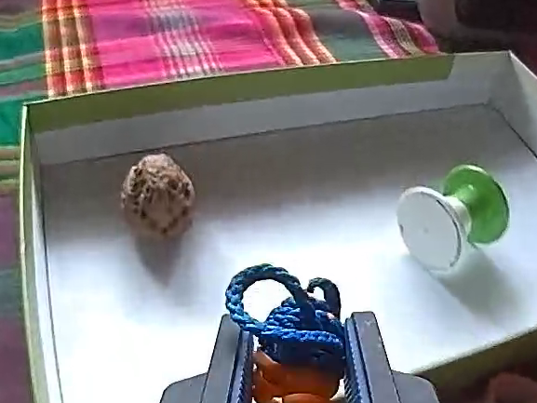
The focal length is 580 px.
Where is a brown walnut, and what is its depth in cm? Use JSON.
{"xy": [157, 195], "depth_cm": 19.7}
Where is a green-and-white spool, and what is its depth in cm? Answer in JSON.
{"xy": [450, 216], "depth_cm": 19.9}
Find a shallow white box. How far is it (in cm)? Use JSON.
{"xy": [73, 372], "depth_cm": 17.0}
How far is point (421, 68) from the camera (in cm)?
27.2
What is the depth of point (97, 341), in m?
0.180
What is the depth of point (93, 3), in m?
0.345
